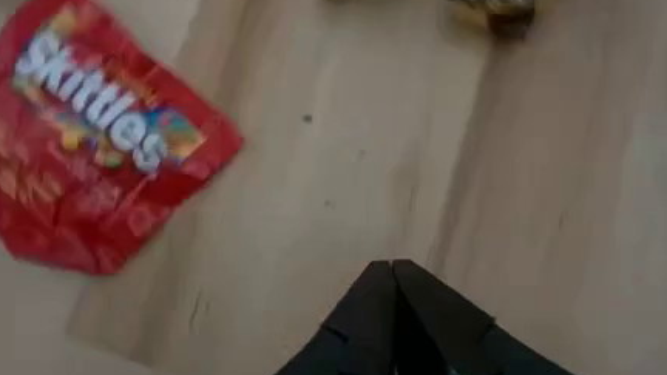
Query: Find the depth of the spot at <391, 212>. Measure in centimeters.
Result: Roughly 14.3 cm.
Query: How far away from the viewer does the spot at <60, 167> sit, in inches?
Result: Somewhere near 5.6 in.
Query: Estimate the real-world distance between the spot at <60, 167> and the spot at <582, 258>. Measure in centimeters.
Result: I'd say 14.8 cm.
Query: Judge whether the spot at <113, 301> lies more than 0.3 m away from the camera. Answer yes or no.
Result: No
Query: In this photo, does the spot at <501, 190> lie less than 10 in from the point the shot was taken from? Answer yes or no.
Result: Yes
